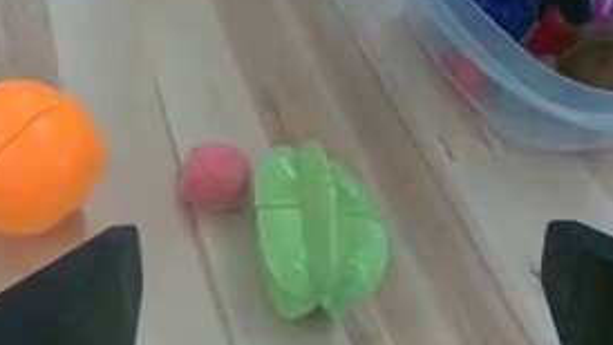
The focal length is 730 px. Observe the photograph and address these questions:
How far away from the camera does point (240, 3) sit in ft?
1.29

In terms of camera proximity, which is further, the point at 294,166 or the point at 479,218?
the point at 479,218

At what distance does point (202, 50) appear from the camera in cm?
35.8

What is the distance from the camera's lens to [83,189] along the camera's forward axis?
0.813 ft

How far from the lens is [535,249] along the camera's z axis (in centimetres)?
33.6

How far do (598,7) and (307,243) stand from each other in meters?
0.19

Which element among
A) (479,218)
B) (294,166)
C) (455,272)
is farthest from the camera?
(479,218)

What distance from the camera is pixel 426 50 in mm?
419

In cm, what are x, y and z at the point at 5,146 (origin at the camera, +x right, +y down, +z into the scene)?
(-9.5, -0.8, 22.5)

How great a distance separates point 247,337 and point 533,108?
18.7cm

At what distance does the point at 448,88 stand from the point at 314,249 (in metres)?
0.18

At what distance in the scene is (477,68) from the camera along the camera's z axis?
372 millimetres

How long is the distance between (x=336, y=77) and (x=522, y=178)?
0.348ft

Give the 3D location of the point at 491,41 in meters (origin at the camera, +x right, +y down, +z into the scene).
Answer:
(0.090, -0.064, 0.355)

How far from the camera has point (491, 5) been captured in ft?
1.29

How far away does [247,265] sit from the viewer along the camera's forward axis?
28.0 centimetres

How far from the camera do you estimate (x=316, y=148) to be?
0.29 m

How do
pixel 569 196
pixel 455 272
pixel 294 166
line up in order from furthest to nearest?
pixel 569 196
pixel 455 272
pixel 294 166

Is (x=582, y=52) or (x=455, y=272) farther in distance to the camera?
(x=582, y=52)

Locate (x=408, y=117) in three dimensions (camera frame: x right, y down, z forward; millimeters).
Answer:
(51, -28, 372)

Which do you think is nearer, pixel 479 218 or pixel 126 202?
pixel 126 202

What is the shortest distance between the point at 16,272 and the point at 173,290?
5.4cm
